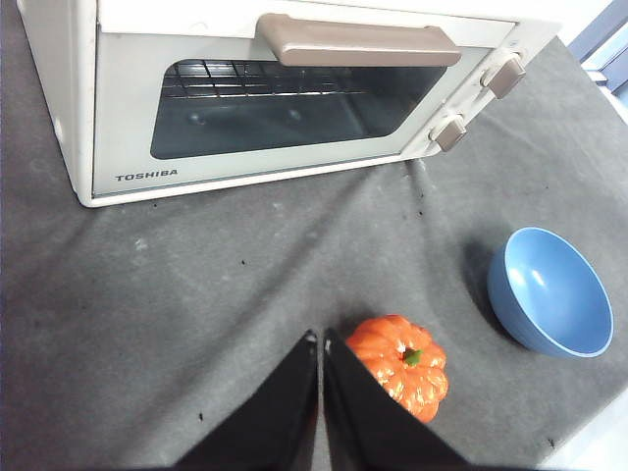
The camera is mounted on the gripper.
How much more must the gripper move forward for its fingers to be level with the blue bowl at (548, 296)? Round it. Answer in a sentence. Along the tool axis, the blue bowl sits beyond the tool tip by 0.33 m.
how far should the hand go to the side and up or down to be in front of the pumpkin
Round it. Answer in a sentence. The alignment correction needed for the pumpkin in the end effector's frame is 0.06 m right and 0.13 m down.
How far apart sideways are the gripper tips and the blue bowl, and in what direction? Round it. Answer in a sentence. The side-to-side move that centers the gripper on the blue bowl is 0.25 m right.
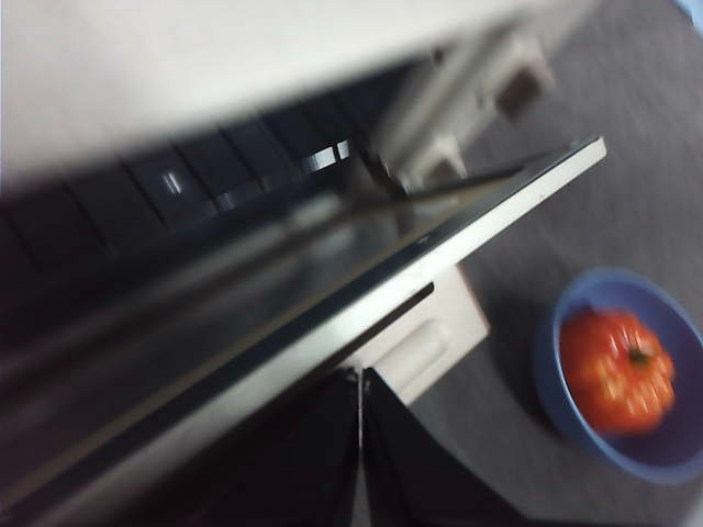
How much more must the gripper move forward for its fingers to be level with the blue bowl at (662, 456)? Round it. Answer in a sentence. Along the tool axis, the blue bowl sits beyond the tool tip by 0.15 m.
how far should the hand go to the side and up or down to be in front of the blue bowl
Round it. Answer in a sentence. The alignment correction needed for the blue bowl in the end effector's frame is 0.20 m right and 0.16 m down.
